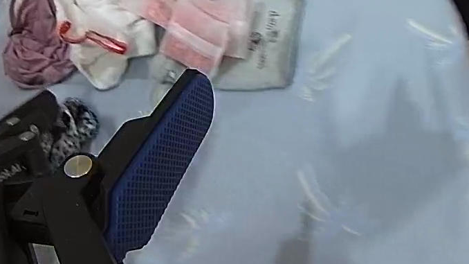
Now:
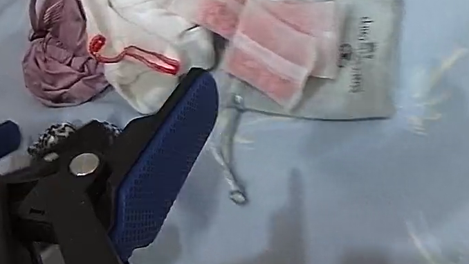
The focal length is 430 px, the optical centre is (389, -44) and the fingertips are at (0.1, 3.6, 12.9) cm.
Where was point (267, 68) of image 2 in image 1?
[192, 48]
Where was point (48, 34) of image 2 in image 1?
[24, 31]
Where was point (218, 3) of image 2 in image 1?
[158, 1]
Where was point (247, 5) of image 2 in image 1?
[178, 1]
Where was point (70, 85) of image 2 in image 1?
[43, 69]
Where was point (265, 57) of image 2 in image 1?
[192, 40]
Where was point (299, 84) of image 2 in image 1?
[216, 61]
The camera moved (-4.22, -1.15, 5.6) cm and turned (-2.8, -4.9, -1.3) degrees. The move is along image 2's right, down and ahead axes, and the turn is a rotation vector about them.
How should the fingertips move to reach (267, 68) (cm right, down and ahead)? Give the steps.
In image 1: (192, 48)
Lens distortion: too large to triangulate
Estimated depth ≈ 19.7 cm
Right of the camera ≈ -5.9 cm
Down from the camera ≈ 5.4 cm
From the fingertips = (right, down, depth) − fingertips = (-5.9, 5.4, 19.7) − (0.1, 3.6, 12.9) = (-6.0, 1.8, 6.8) cm
Between the fingers? no
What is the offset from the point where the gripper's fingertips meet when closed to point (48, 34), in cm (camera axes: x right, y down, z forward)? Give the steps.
In image 1: (24, 31)
Lens distortion: too large to triangulate
Estimated depth ≈ 21.6 cm
Right of the camera ≈ -22.8 cm
Down from the camera ≈ 5.3 cm
From the fingertips = (right, down, depth) − fingertips = (-22.8, 5.3, 21.6) − (0.1, 3.6, 12.9) = (-22.9, 1.7, 8.7) cm
Between the fingers? no
